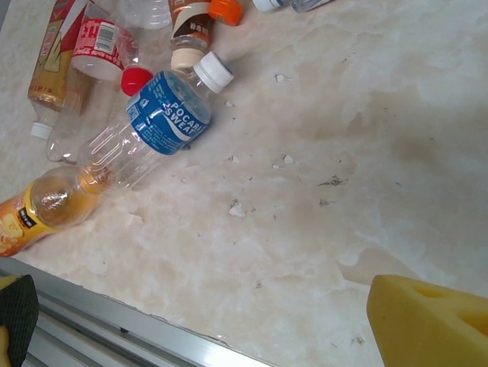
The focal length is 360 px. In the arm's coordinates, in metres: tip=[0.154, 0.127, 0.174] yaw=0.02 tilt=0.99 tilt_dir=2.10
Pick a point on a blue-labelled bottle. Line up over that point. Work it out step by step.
Blue-labelled bottle: pixel (168, 114)
Going straight down, the gripper lands at: (358, 292)
Offset right in the picture ≈ -0.110 m
Offset up in the picture ≈ 0.135 m
Picture right, in the arm's axes = (cos(yaw), sin(yaw)) = (cos(0.02), sin(0.02)) = (1.000, 0.020)
Picture up, in the arm's axes = (-sin(yaw), cos(yaw)) = (-0.020, 1.000)
Move = offset right * picture right + offset up * picture up = -0.110 * (1.000, 0.020) + 0.135 * (-0.020, 1.000) = (-0.113, 0.133) m
Goal = tip + move = (0.154, 0.127) + (-0.113, 0.133) = (0.041, 0.260) m
Length of the move = sqrt((-0.113)^2 + 0.133^2) = 0.175 m
Lined up before moving (within 0.02 m)? 0.175 >= 0.02, so no
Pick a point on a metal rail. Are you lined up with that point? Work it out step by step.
Metal rail: pixel (137, 334)
Going straight down, the gripper lands at: (358, 292)
Offset right in the picture ≈ -0.194 m
Offset up in the picture ≈ -0.034 m
Picture right, in the arm's axes = (cos(yaw), sin(yaw)) = (cos(0.02), sin(0.02)) = (1.000, 0.020)
Picture up, in the arm's axes = (-sin(yaw), cos(yaw)) = (-0.020, 1.000)
Move = offset right * picture right + offset up * picture up = -0.194 * (1.000, 0.020) + (-0.034) * (-0.020, 1.000) = (-0.193, -0.038) m
Goal = tip + move = (0.154, 0.127) + (-0.193, -0.038) = (-0.039, 0.089) m
Length of the move = sqrt((-0.193)^2 + (-0.038)^2) = 0.197 m
Lined up (within 0.02 m)? 0.197 >= 0.02, so no
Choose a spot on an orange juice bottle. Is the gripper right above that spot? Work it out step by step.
Orange juice bottle: pixel (20, 214)
Going straight down, the gripper lands at: (358, 292)
Offset right in the picture ≈ -0.310 m
Offset up in the picture ≈ 0.079 m
Picture right, in the arm's axes = (cos(yaw), sin(yaw)) = (cos(0.02), sin(0.02)) = (1.000, 0.020)
Picture up, in the arm's axes = (-sin(yaw), cos(yaw)) = (-0.020, 1.000)
Move = offset right * picture right + offset up * picture up = -0.310 * (1.000, 0.020) + 0.079 * (-0.020, 1.000) = (-0.312, 0.073) m
Goal = tip + move = (0.154, 0.127) + (-0.312, 0.073) = (-0.158, 0.200) m
Length of the move = sqrt((-0.312)^2 + 0.073^2) = 0.320 m
Lined up (within 0.02 m)? 0.320 >= 0.02, so no
